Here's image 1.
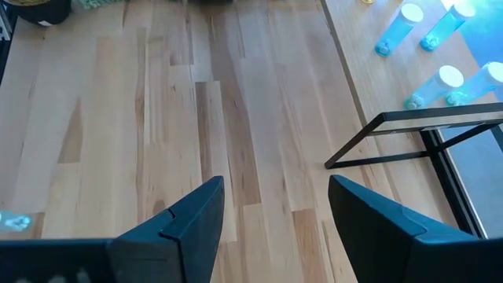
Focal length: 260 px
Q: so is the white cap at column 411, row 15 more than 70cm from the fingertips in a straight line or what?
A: no
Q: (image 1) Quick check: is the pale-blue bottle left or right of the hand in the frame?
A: right
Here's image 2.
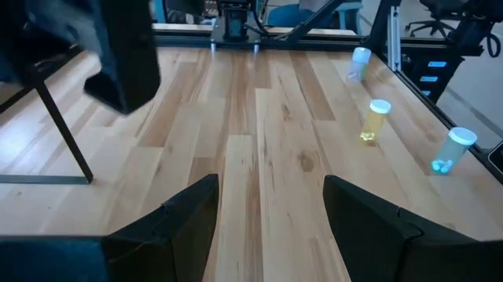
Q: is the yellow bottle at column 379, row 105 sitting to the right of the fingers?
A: yes
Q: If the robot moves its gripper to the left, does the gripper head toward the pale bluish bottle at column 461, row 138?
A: no
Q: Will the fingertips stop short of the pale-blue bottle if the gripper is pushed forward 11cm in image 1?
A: yes
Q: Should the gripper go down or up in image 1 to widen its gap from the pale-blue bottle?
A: down
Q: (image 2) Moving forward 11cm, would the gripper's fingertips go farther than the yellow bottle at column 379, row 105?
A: no
